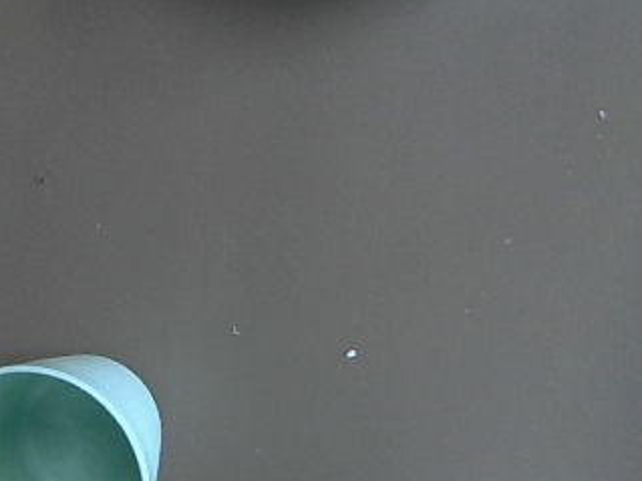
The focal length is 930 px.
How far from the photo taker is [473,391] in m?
0.35

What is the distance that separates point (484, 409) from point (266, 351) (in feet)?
0.27

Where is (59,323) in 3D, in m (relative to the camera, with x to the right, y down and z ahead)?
(-0.101, 0.032, 0.353)

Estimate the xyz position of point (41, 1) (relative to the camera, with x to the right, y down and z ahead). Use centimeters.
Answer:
(-10.8, -9.3, 34.6)

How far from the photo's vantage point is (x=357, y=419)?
0.35 meters

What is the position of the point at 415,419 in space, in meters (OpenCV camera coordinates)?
(0.034, 0.066, 0.355)

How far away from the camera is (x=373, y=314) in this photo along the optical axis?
13.92 inches

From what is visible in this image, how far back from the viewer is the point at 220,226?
352 mm

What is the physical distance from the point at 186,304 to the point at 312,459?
74 millimetres

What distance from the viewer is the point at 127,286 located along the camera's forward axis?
0.35 m

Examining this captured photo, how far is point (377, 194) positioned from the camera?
351mm

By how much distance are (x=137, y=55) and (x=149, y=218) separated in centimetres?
6.3

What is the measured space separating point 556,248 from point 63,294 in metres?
0.18

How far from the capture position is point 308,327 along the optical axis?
35.4cm

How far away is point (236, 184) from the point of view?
1.151ft

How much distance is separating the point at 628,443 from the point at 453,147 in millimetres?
123

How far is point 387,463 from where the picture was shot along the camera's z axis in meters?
0.36

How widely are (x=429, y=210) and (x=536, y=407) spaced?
8.1 cm
